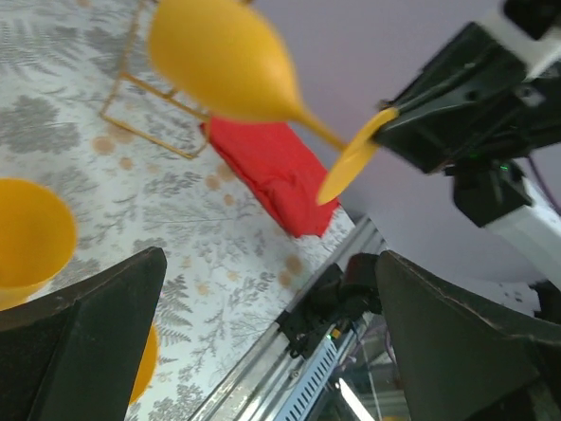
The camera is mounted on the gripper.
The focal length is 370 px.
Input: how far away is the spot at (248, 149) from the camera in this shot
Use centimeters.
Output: 67.5
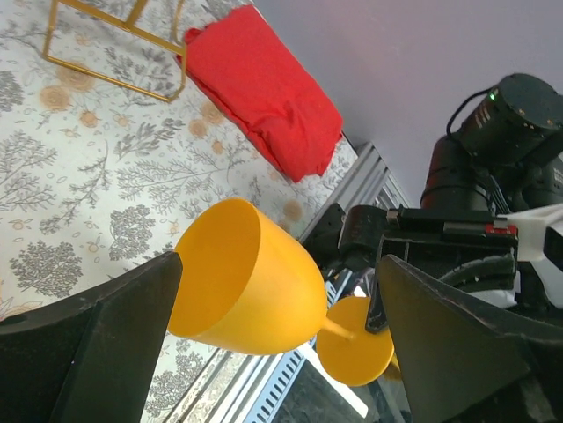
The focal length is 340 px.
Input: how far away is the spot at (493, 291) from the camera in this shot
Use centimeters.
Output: 30.2
